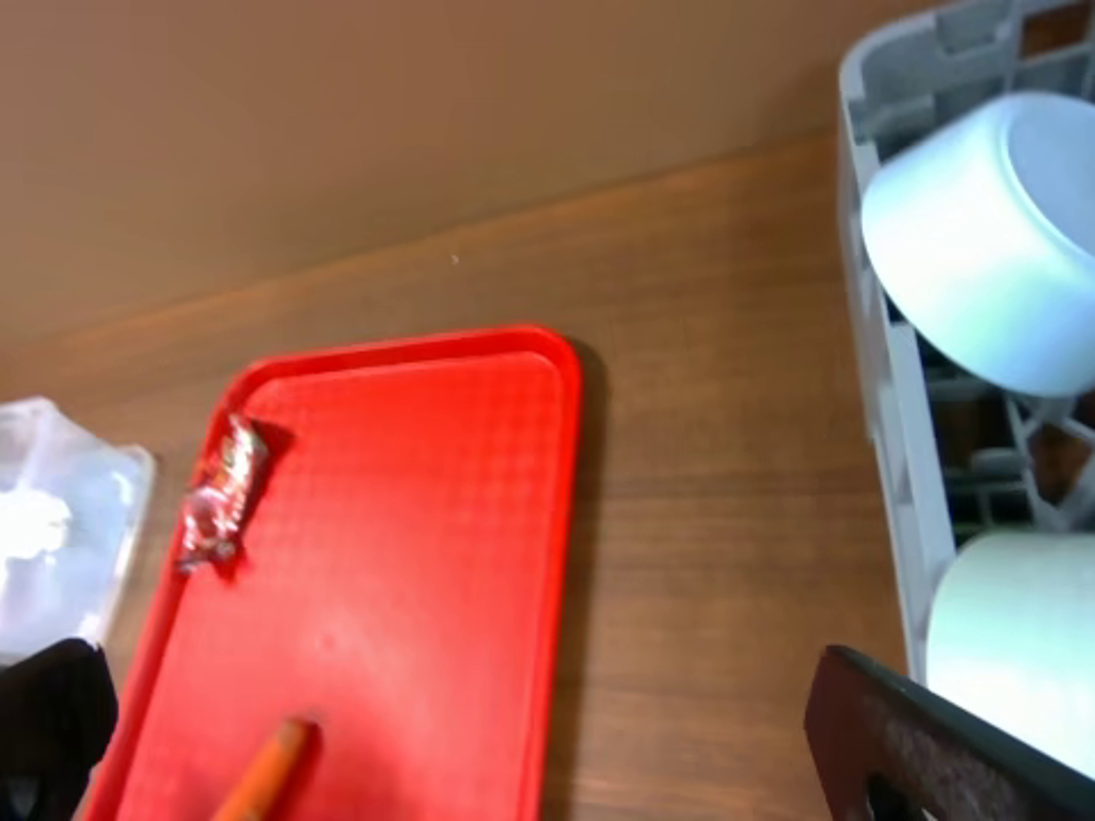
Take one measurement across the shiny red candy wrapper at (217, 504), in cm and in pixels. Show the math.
Actual size ≈ 11.1 cm
Opposite edges: (200, 564), (243, 418)
Size in pixels = √((243 − 200)² + (564 − 418)²) = 152 px
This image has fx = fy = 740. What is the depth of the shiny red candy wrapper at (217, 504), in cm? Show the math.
Depth = focal length × actual size ÷ size in pixels = 740 × 11.1 ÷ 152 = 54.0 cm
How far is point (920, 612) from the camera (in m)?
0.268
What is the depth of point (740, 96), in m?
0.442
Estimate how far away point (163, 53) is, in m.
0.457
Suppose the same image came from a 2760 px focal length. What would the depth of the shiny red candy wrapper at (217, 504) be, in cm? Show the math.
Depth = focal length × actual size ÷ size in pixels = 2760 × 11.1 ÷ 152 = 201.6 cm
